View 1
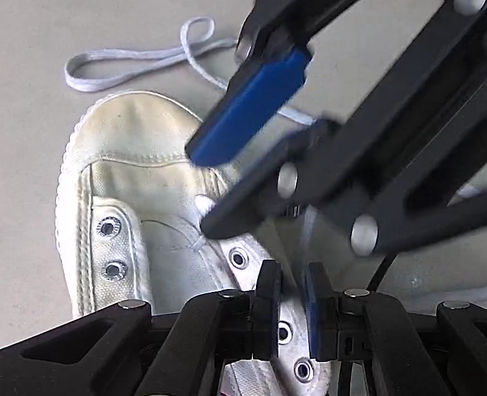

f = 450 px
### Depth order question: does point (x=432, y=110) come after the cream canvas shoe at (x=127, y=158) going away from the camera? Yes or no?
no

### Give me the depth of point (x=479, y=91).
2.9 inches

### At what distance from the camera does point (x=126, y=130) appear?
8.6 inches

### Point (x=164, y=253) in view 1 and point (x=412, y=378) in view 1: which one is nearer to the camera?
point (x=412, y=378) in view 1

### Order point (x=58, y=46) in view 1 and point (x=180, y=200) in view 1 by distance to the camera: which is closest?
point (x=180, y=200) in view 1

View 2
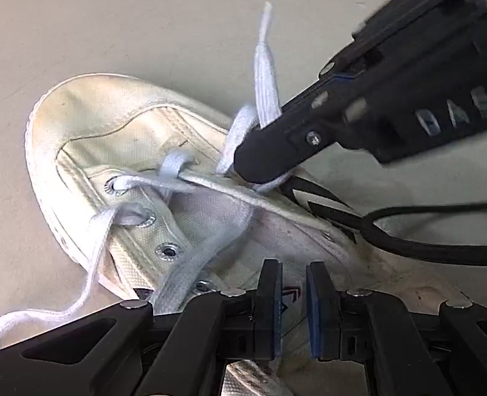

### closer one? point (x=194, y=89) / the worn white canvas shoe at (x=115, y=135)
the worn white canvas shoe at (x=115, y=135)

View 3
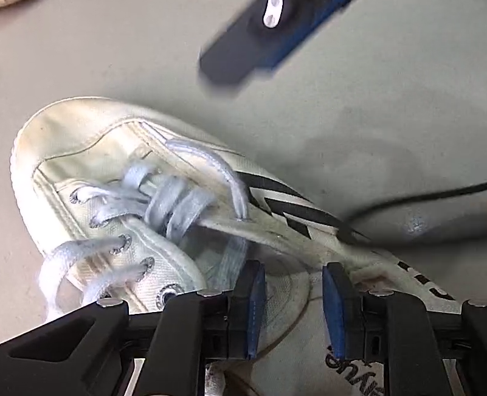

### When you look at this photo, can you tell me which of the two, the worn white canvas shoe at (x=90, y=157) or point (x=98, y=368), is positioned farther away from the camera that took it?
the worn white canvas shoe at (x=90, y=157)

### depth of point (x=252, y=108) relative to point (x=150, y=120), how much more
1.9 inches

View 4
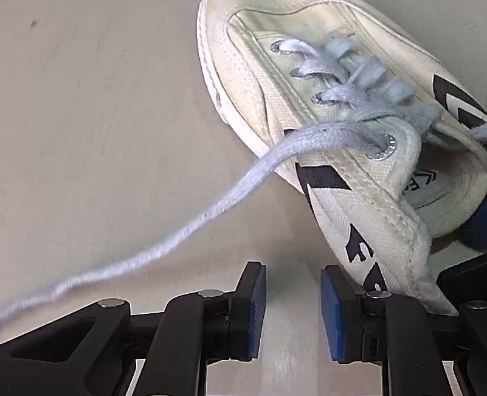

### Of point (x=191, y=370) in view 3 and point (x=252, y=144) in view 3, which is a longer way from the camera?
point (x=252, y=144) in view 3

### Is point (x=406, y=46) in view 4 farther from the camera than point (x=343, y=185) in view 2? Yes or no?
no

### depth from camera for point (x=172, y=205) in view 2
6.9 inches

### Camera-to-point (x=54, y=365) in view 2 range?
2.8 inches

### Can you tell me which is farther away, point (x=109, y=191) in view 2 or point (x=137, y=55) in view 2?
point (x=137, y=55) in view 2

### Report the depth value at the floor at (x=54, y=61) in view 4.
9.8 inches

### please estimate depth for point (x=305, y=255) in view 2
6.7 inches

